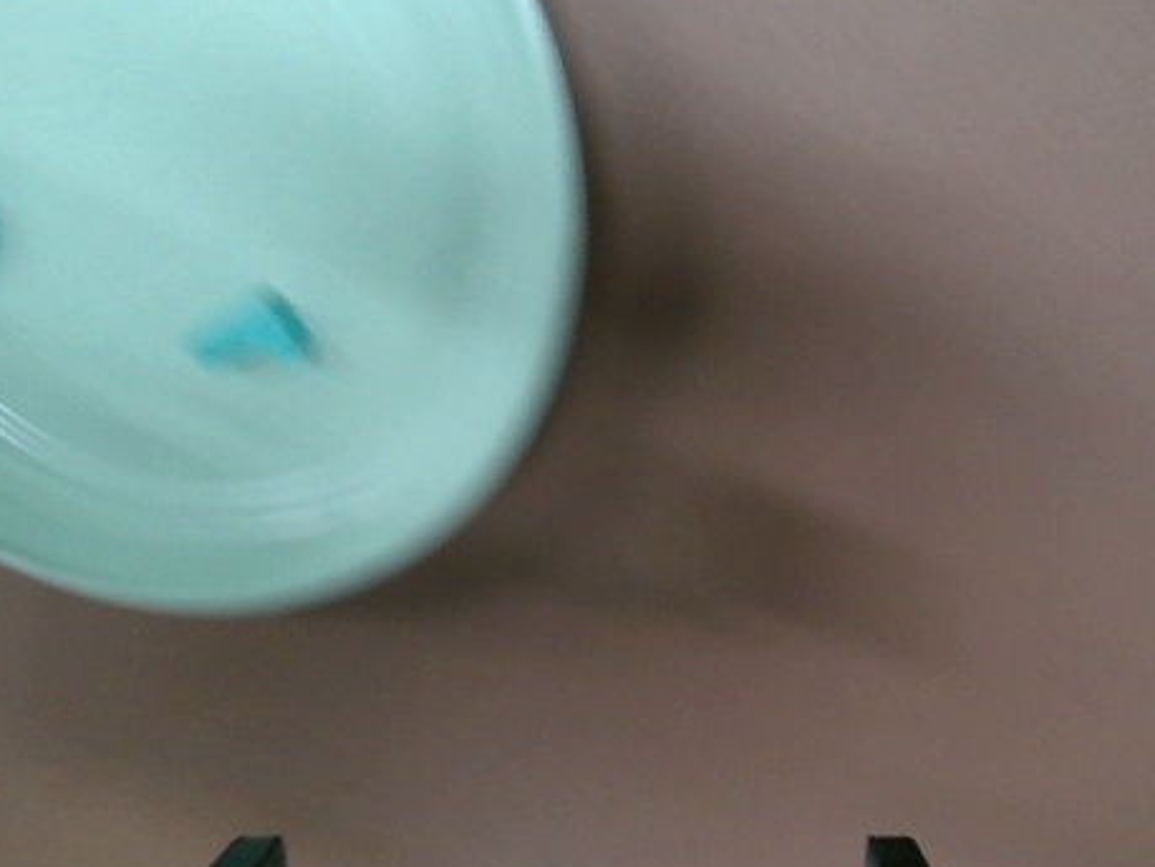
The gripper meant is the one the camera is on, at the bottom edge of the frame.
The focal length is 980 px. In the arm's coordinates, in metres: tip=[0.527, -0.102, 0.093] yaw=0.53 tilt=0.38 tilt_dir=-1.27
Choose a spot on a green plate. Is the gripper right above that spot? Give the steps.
Green plate: at (205, 74)
Going straight down, the gripper lands at: (633, 556)
Error right in the image ≈ -0.089 m
Error up in the image ≈ 0.117 m
Image right, in the arm's axes = (cos(yaw), sin(yaw)) = (cos(0.53), sin(0.53)) = (0.863, 0.506)
Image up, in the arm's axes = (-sin(yaw), cos(yaw)) = (-0.506, 0.863)
Move = error right × image right + error up × image up = -0.089 × (0.863, 0.506) + 0.117 × (-0.506, 0.863) = (-0.136, 0.056) m
Goal = tip + move = (0.527, -0.102) + (-0.136, 0.056) = (0.391, -0.046) m
Distance to move = √((-0.136)² + 0.056²) = 0.147 m
Lined up (within 0.02 m)? 0.147 ≥ 0.02, so no
